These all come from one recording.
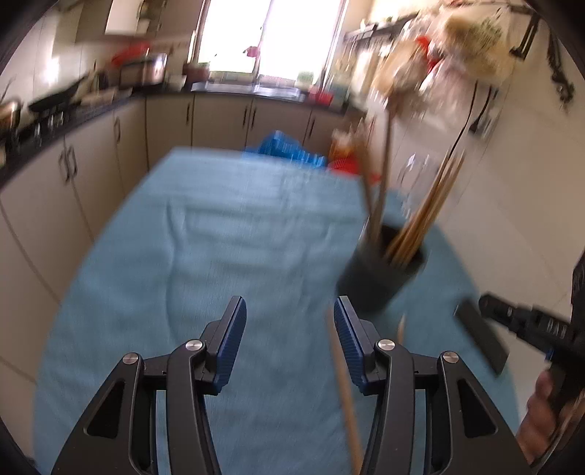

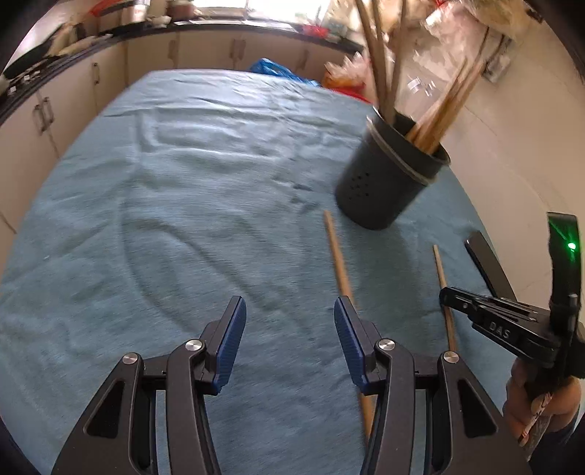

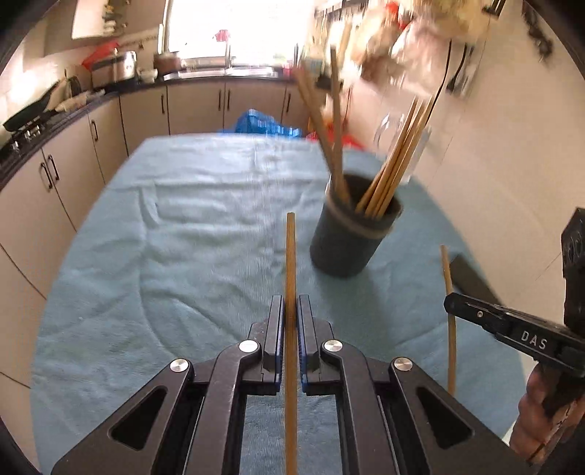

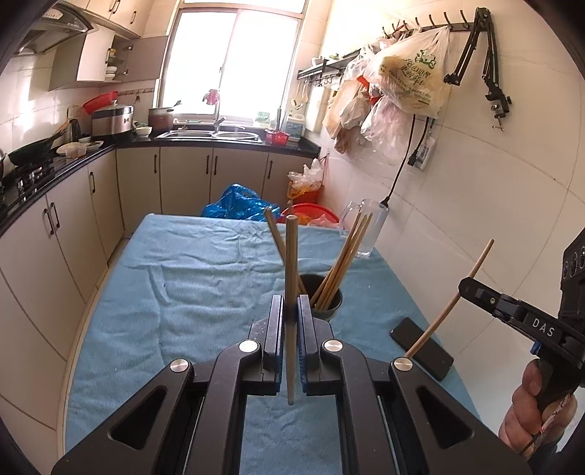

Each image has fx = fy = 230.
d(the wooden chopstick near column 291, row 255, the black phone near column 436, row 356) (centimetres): 45.1
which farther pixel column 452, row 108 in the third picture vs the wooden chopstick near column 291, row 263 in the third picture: pixel column 452, row 108 in the third picture
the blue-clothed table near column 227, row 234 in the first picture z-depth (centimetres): 31.7
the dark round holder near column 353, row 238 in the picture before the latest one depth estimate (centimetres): 21.4
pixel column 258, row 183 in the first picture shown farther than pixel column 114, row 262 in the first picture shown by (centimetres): 21.7
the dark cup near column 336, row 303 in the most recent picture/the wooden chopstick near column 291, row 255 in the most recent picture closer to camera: wooden chopstick
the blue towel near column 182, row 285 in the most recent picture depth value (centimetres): 39.8
